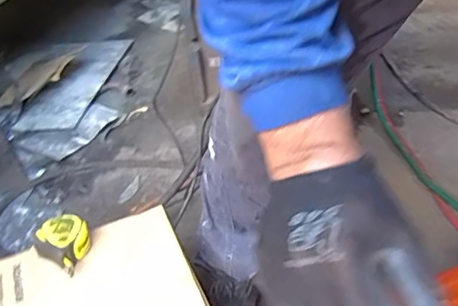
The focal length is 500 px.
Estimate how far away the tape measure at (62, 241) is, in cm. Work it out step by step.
Opposite edges: (41, 224), (86, 253)
Physical size ≈ 7.4 cm
Size in the image = √((86 − 41)² + (253 − 224)²) = 54 px
Depth = focal length × physical size ÷ size in the image = 500 × 7.4 ÷ 54 = 68.5 cm
